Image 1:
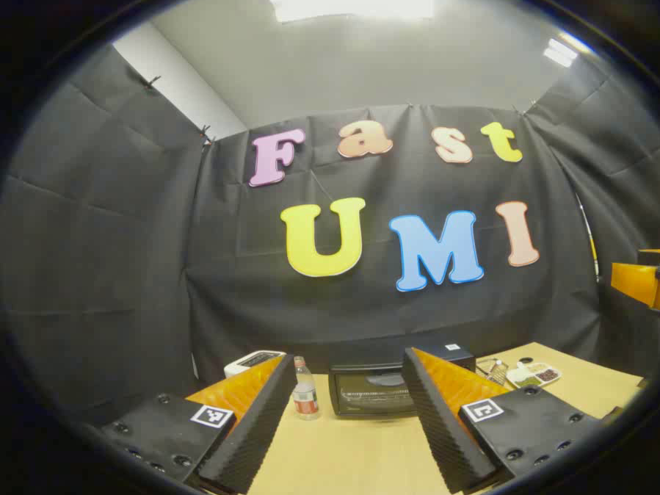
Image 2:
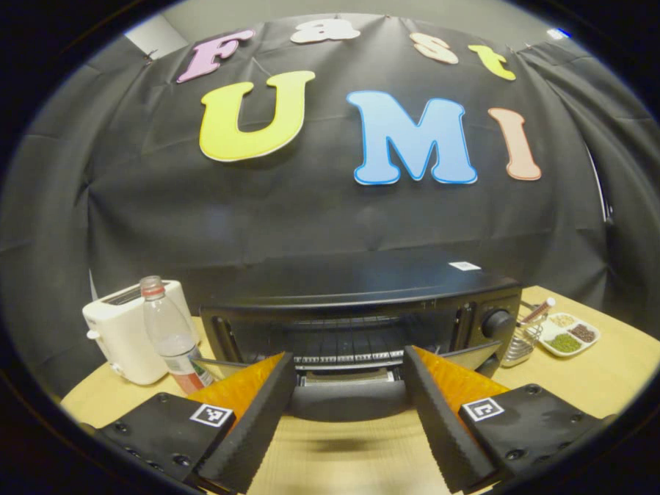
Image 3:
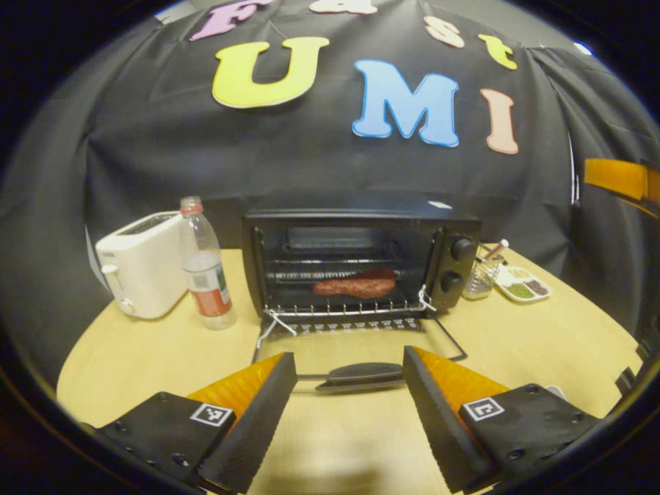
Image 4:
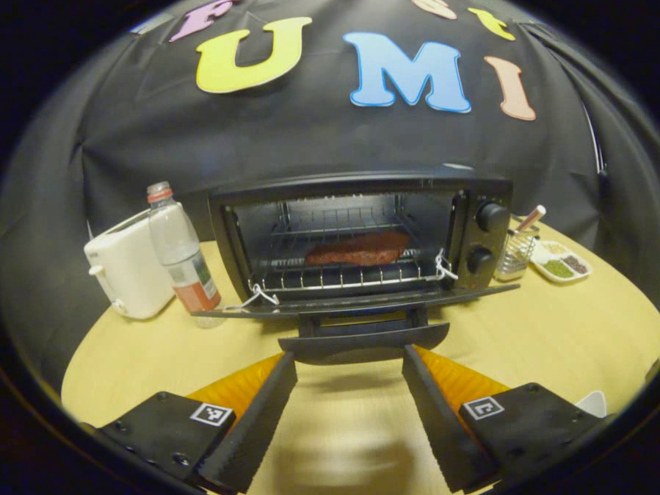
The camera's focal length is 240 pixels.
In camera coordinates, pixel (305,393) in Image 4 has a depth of 183mm.
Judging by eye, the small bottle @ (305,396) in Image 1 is 486mm from the camera.
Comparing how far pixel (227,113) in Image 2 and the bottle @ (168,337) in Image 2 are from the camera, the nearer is the bottle @ (168,337) in Image 2.
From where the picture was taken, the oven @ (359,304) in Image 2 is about 201mm away.
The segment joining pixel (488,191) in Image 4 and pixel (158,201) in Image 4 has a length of 353mm.
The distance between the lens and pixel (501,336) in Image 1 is 720mm.
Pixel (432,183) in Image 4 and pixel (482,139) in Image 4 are 591mm apart.
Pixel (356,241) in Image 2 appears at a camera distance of 556mm.
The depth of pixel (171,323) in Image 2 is 225mm.
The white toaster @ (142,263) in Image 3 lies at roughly 295mm from the camera.
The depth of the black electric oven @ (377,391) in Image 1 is 473mm.
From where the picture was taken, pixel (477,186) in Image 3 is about 661mm away.
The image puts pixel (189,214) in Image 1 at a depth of 1000mm.
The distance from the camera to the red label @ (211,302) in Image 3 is 330mm.
